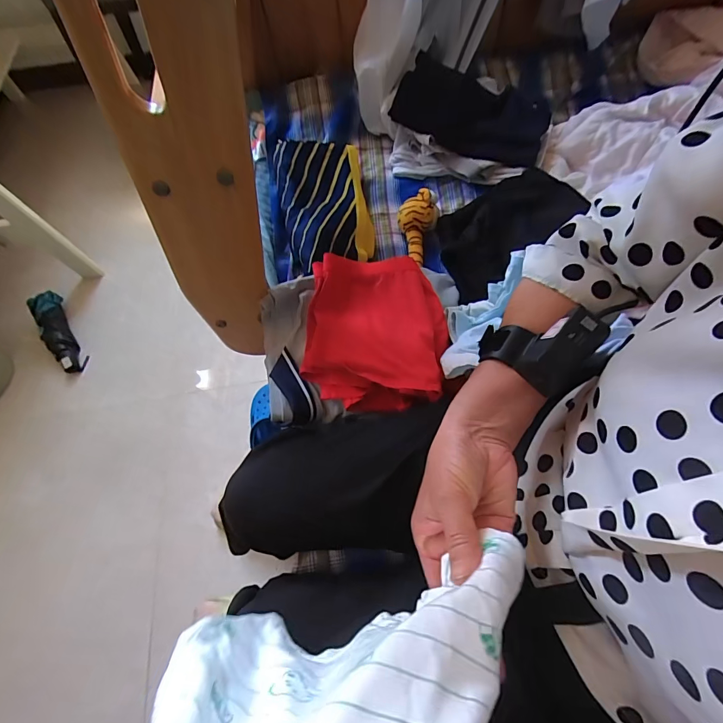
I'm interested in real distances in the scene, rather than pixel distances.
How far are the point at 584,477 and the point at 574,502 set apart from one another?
18 mm

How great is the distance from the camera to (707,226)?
206mm

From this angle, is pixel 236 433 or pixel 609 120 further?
pixel 236 433

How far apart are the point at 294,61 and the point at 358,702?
4.038 feet

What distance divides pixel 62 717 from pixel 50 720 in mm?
24

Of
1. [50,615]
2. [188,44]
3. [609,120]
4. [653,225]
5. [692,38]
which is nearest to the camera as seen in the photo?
[653,225]

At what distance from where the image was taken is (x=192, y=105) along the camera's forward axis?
0.326 m

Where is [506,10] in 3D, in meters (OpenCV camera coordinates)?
(0.255, -0.614, 0.672)

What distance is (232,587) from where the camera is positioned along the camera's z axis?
83.7cm

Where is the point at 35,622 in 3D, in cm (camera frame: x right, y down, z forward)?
(-66.9, 53.8, 80.3)

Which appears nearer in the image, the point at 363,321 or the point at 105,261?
the point at 363,321

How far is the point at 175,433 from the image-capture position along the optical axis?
943 millimetres

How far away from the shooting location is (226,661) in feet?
0.693

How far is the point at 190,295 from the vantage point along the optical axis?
0.532 meters

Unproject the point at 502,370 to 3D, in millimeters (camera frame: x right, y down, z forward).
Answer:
(111, 7, 296)

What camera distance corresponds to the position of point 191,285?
1.692ft

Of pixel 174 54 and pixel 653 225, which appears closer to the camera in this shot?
pixel 653 225

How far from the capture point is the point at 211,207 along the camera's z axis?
1.390ft

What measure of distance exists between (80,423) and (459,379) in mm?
968

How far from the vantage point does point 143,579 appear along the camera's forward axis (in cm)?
81.4

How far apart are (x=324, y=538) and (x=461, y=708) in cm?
27.8

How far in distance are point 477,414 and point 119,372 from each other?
1.090 metres

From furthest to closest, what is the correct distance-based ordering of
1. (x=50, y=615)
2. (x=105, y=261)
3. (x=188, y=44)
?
(x=105, y=261) → (x=50, y=615) → (x=188, y=44)
